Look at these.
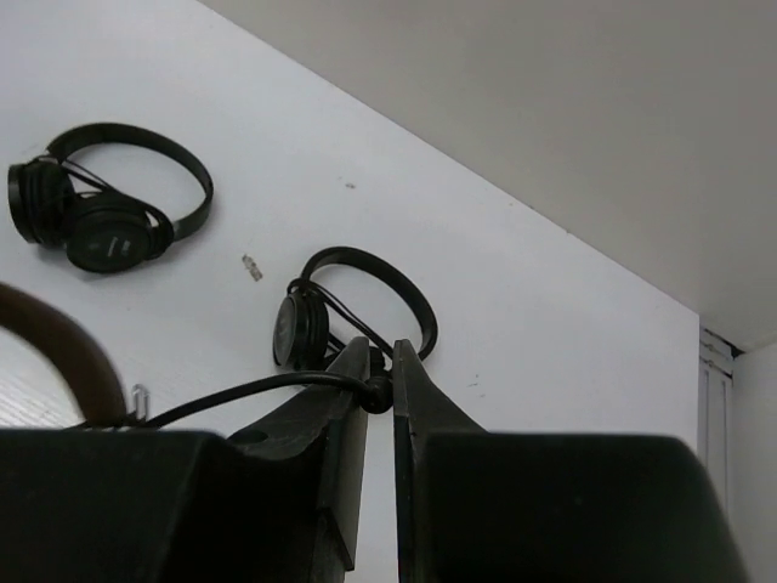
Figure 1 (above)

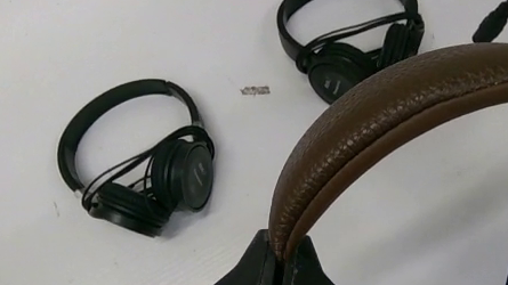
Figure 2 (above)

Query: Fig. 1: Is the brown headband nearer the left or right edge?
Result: left
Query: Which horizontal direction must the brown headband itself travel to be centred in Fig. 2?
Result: left
